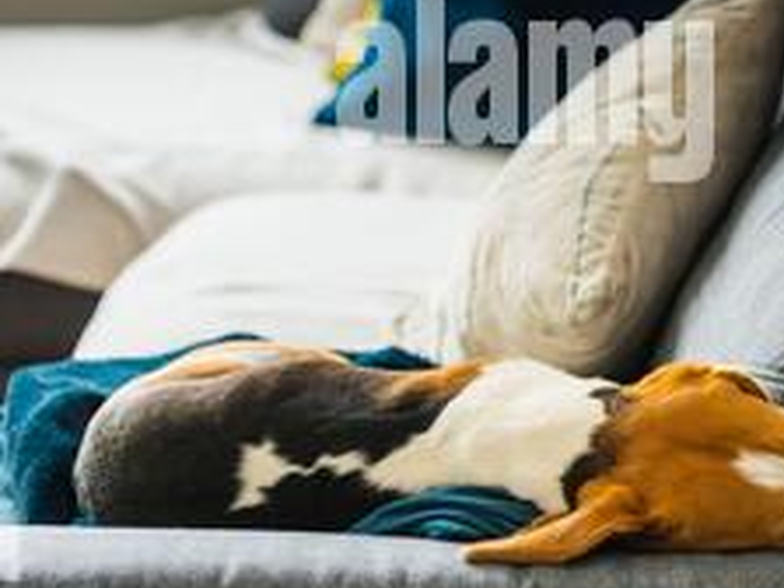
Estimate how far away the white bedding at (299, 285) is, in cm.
257.2
